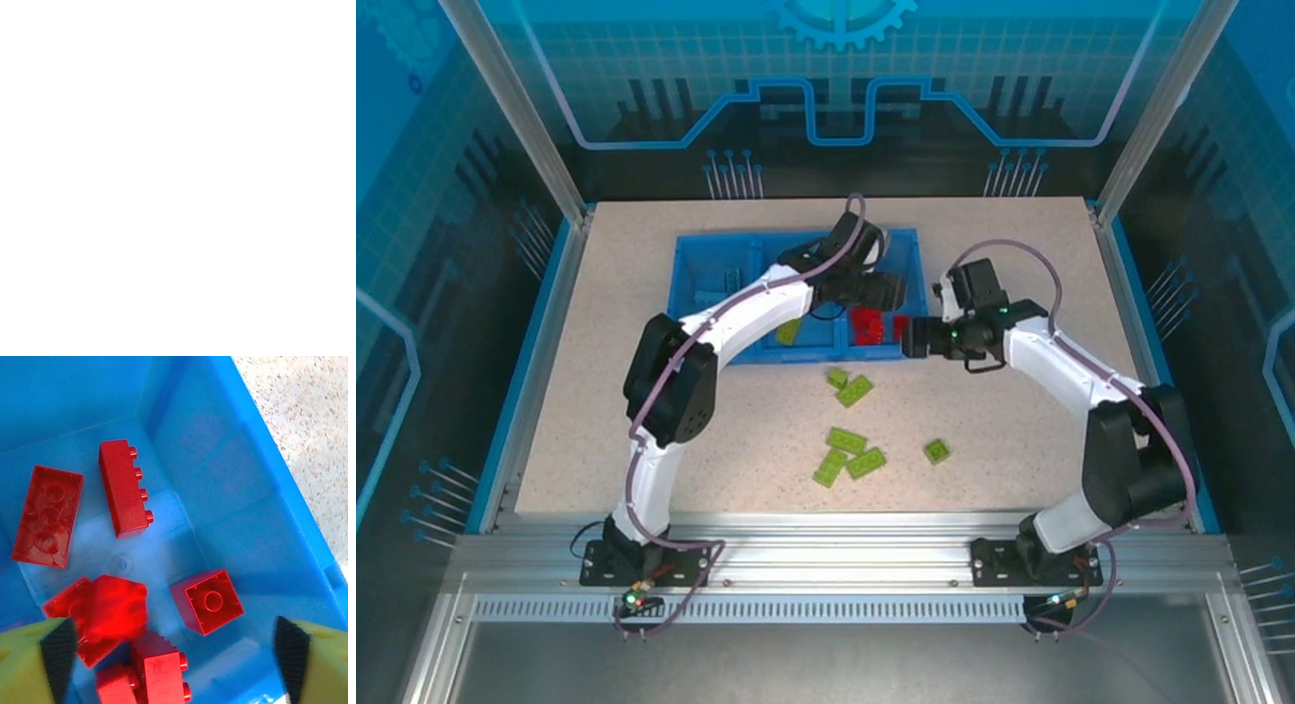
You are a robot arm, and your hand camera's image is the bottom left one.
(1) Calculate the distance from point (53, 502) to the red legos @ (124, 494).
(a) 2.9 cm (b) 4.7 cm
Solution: b
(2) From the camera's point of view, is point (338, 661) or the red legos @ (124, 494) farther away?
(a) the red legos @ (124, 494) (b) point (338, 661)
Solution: a
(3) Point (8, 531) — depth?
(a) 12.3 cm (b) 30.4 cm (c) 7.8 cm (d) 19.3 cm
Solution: d
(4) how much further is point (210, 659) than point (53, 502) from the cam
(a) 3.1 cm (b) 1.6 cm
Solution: a
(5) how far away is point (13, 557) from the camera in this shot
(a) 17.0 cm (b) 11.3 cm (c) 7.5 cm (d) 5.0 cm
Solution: a
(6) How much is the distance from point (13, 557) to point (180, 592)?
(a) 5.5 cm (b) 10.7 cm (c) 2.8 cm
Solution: b
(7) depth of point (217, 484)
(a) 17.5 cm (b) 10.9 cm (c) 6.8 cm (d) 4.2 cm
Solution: a
